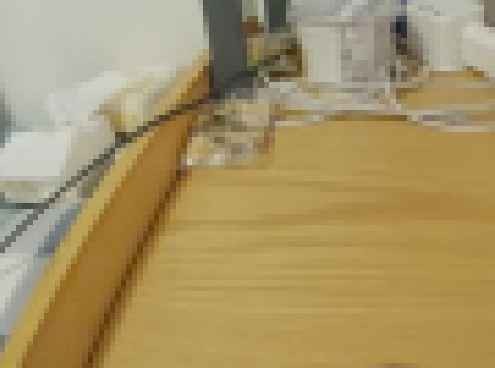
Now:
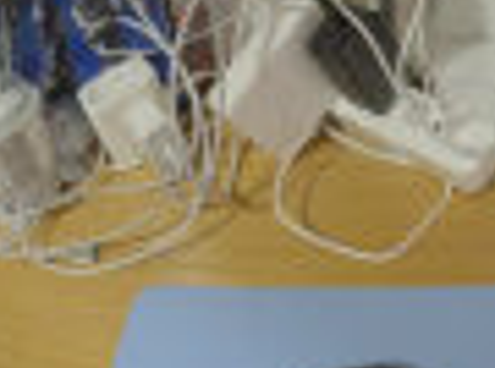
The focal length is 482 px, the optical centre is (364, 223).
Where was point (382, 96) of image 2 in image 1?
out of view
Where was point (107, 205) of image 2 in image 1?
[446, 93]
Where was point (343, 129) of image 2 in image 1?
out of view
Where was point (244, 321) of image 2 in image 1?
out of view
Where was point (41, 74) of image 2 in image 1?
out of view
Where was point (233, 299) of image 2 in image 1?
out of view
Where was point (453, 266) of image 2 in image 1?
out of view
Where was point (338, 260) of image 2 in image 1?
out of view
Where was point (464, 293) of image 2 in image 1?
out of view
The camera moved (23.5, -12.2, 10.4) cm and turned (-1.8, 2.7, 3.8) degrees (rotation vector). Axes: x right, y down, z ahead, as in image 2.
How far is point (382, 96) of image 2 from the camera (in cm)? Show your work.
Same point in image 1: out of view, so can't triangulate
Estimated depth ≈ 30.9 cm
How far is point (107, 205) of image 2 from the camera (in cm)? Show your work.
Same point in image 1: (446, 93)
Lens distortion: too large to triangulate
Estimated depth ≈ 31.2 cm
